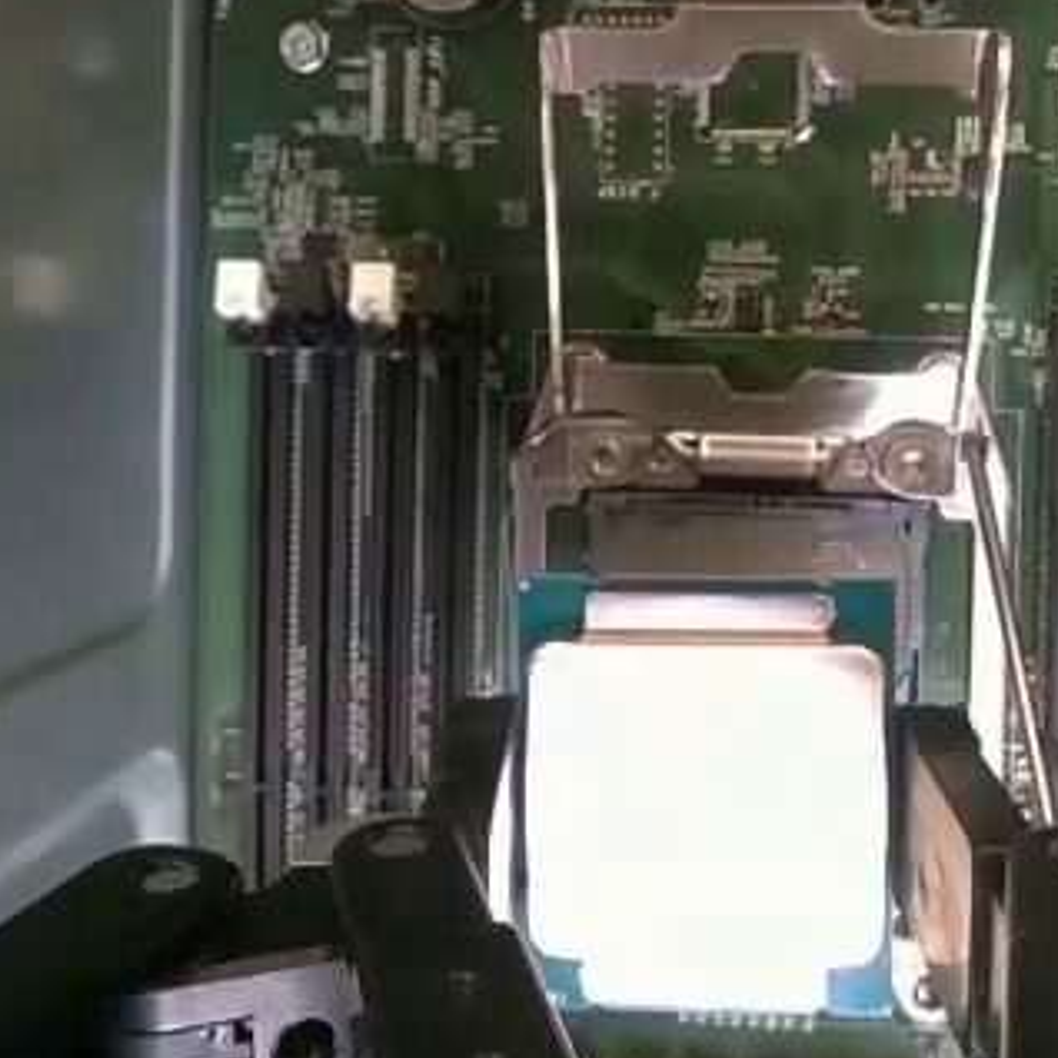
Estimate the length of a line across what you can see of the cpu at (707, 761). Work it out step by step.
True size ~ 4.9 cm
Opposite edges: (702, 1014), (711, 592)
Size in the image = sqrt((711 - 702)**2 + (1014 - 592)**2) = 422 px
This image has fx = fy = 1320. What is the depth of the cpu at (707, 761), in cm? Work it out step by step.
Distance from the camera = focal length * true size / size in the image = 1320 * 4.9 / 422 = 15.3 cm
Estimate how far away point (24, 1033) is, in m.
0.08
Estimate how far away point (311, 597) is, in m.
0.21
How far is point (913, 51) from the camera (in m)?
0.17
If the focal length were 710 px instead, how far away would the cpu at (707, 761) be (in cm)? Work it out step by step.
Distance from the camera = focal length * true size / size in the image = 710 * 4.9 / 422 = 8.2 cm
